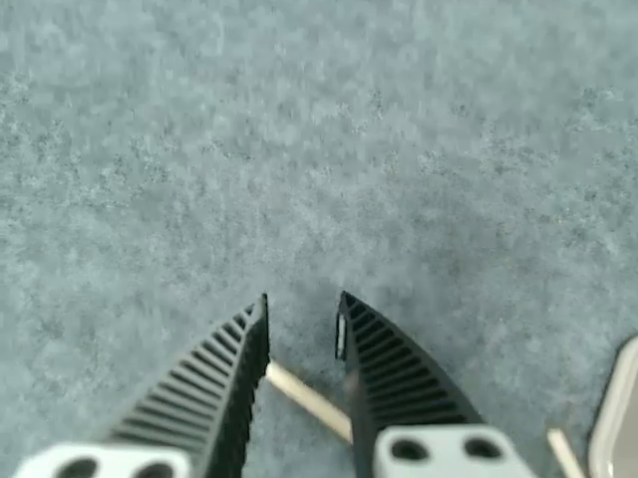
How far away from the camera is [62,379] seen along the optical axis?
0.495 feet

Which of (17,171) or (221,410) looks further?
(17,171)

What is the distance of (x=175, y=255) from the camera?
16.0cm

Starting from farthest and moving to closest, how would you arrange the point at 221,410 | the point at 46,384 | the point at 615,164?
1. the point at 615,164
2. the point at 46,384
3. the point at 221,410

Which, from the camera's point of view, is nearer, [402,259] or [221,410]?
[221,410]

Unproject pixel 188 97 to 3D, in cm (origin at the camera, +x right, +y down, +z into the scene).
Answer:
(-4.8, -5.5, 17.0)

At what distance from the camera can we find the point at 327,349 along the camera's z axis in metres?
0.158

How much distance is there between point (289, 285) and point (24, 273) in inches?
3.59

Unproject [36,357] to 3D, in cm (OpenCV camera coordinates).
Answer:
(-9.4, 3.8, 15.2)

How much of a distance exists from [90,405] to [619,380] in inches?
7.09

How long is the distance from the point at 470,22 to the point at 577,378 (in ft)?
0.479

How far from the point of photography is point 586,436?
0.526 feet

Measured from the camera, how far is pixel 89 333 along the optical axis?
0.154 meters

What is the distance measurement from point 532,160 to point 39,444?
0.204 m

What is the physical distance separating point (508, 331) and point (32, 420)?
0.549ft

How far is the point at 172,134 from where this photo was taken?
167 millimetres

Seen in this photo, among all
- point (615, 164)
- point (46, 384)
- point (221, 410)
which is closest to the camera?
point (221, 410)

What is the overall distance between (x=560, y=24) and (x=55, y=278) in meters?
0.222

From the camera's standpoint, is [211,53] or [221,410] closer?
[221,410]

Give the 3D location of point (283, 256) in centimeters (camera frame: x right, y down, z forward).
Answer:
(-1.2, 0.5, 16.2)

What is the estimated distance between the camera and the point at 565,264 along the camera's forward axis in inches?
6.77

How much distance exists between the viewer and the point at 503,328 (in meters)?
0.165

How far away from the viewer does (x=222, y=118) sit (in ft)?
0.555
